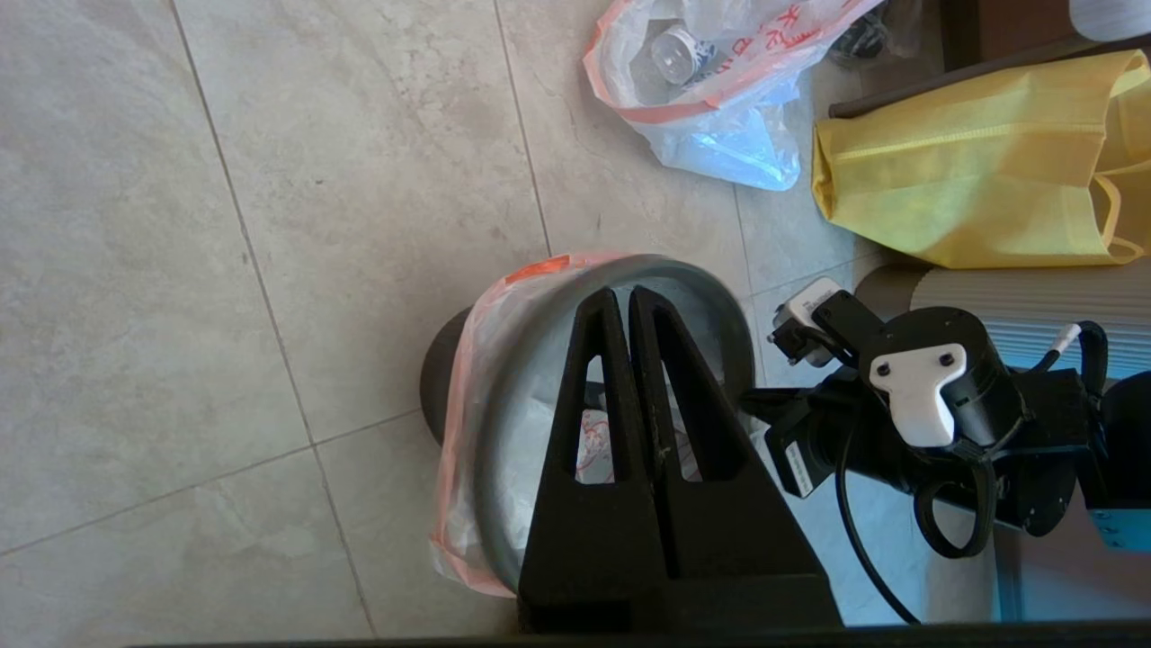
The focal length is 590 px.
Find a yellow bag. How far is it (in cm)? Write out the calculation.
Pixel: (971, 162)
Edges: (980, 75), (985, 268)
Size in pixels = √((985 - 980)² + (268 - 75)²) = 193 px
Real size ≈ 24.8 cm
Depth = focal length × real size / size in pixels = 590 × 24.8 / 193 = 75.8 cm
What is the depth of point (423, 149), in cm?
62.7
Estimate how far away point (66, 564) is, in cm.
50.7
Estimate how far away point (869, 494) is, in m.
1.01
